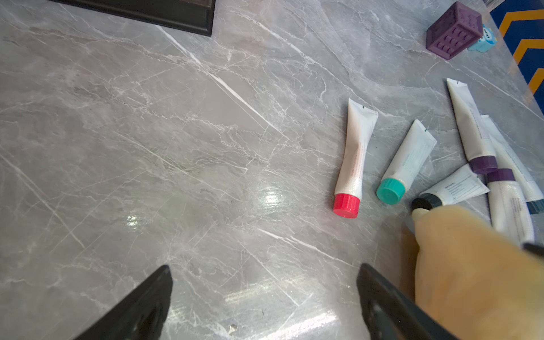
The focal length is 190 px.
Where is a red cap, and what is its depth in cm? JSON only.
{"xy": [346, 202], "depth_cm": 21.6}
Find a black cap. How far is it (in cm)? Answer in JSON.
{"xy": [427, 201], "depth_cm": 24.9}
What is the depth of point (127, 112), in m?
0.22
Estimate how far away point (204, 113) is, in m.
0.24
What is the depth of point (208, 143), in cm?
22.8
